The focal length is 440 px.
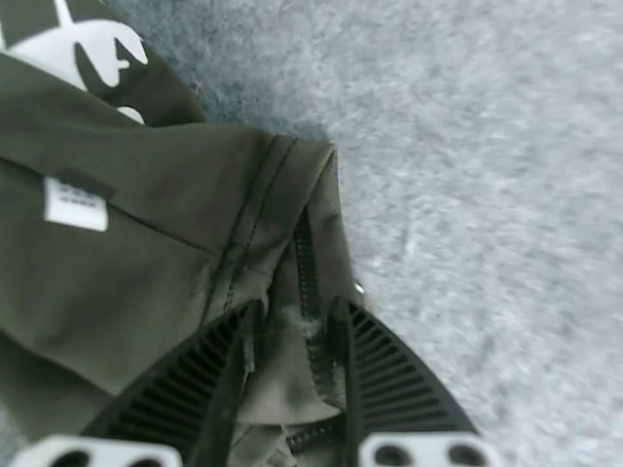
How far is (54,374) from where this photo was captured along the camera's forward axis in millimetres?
132

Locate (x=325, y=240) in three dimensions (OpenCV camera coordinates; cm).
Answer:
(0.7, 0.4, 14.8)

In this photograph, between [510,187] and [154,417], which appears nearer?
[154,417]

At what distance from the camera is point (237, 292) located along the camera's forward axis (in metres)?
0.14

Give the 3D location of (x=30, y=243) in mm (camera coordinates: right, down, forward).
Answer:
(-78, 4, 127)

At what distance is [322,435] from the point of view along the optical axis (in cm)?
13.5

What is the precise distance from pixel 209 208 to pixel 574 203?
132 millimetres

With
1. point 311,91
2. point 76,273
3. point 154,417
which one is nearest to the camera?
point 154,417

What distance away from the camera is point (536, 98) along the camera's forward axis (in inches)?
6.38

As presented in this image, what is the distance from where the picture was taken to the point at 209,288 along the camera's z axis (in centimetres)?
14.1

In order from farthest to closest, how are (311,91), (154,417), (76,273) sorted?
(311,91)
(76,273)
(154,417)

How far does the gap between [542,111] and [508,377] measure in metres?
0.10

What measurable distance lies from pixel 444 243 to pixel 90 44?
137 millimetres

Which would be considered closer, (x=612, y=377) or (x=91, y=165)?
(x=91, y=165)

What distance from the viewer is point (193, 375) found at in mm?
96

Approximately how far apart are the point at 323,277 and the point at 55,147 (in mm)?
90

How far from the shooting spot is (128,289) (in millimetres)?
135

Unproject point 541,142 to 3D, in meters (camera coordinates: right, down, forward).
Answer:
(0.086, -0.032, 0.163)

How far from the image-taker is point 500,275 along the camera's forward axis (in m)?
0.16

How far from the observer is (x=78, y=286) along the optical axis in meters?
0.13

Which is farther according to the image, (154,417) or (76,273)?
(76,273)

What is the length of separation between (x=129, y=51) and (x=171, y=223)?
6.1cm

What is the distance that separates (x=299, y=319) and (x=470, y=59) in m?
0.11
